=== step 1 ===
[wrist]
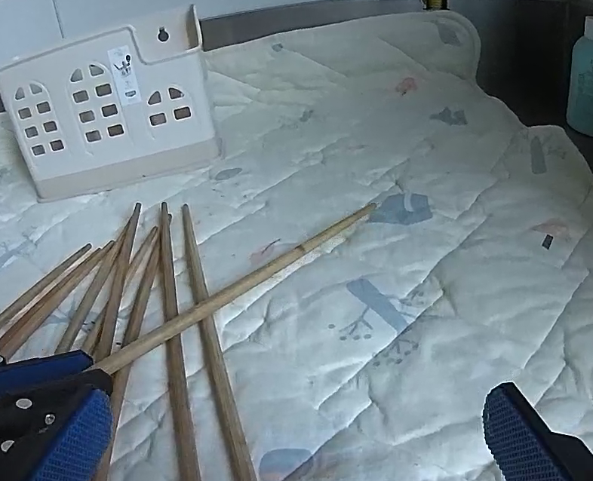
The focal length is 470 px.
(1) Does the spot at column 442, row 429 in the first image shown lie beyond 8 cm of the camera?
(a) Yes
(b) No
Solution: (a)
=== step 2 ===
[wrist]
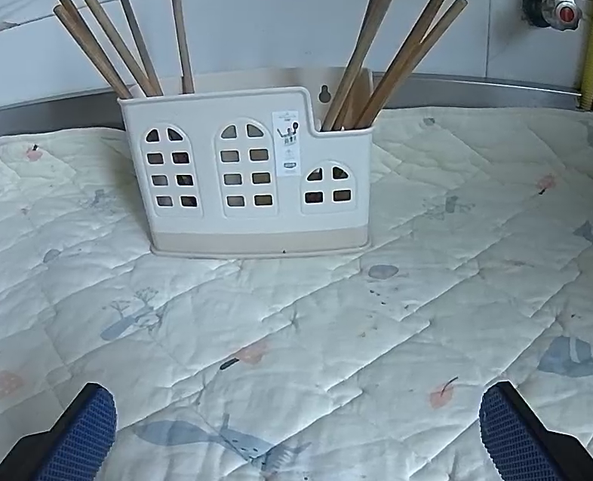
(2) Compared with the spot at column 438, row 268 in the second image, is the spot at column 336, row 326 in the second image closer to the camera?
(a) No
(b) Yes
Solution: (b)
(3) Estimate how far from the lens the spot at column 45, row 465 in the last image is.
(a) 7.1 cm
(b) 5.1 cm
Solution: (a)
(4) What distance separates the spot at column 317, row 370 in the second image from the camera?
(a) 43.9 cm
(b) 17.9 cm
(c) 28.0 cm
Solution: (c)
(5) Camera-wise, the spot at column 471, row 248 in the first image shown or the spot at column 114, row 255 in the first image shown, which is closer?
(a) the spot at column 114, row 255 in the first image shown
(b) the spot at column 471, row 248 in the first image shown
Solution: (b)
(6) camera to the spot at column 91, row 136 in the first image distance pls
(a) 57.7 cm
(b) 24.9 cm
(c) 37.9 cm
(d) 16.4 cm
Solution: (c)
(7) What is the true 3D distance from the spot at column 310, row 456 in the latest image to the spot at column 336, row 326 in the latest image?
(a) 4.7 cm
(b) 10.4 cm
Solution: (b)
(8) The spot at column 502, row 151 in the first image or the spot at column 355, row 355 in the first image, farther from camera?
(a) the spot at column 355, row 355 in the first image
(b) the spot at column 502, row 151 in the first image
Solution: (b)
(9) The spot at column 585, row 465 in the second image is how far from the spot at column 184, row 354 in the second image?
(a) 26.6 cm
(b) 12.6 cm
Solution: (a)
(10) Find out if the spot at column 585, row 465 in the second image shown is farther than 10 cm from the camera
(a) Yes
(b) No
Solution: (b)
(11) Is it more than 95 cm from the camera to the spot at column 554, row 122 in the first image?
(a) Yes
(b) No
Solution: (b)
